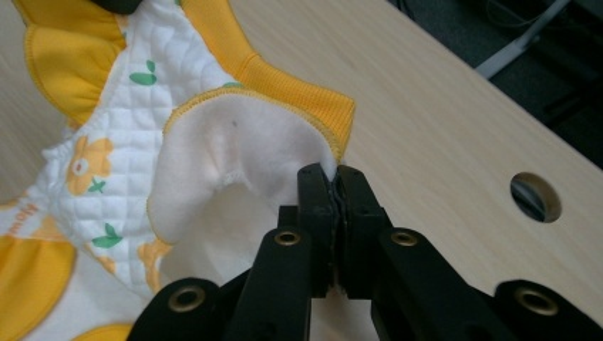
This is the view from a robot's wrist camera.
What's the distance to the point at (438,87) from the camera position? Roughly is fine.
Looks like 13 in.
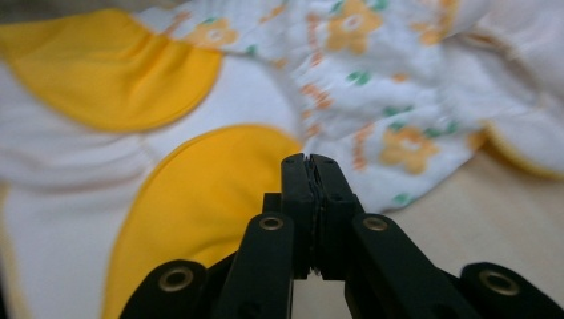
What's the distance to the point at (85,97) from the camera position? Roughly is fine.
Looks like 7 in.
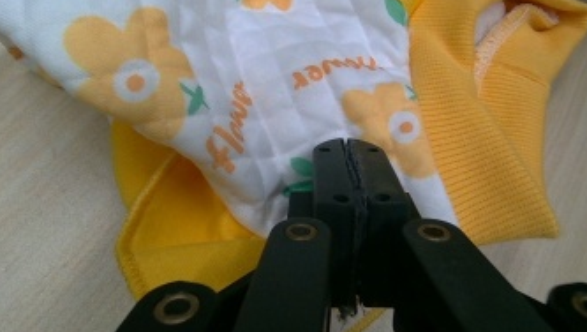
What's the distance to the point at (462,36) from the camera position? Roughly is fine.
Looks like 4 in.
